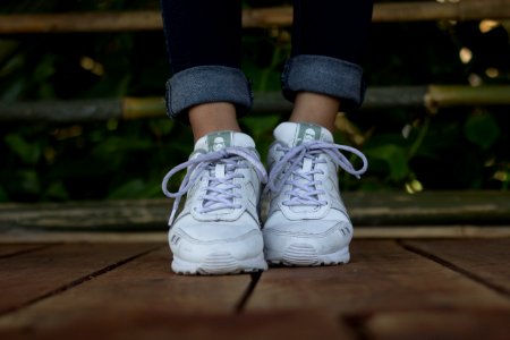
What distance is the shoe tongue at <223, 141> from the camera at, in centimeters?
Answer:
148.5 centimeters.
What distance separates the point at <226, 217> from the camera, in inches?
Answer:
56.8 inches from the camera.
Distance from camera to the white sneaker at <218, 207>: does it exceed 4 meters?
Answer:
No.
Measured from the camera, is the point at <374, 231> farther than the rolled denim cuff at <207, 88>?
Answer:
Yes.
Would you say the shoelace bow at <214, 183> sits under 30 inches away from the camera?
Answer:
No.
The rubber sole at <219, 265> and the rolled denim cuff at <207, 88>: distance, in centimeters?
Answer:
It comes to 21.7 centimeters.
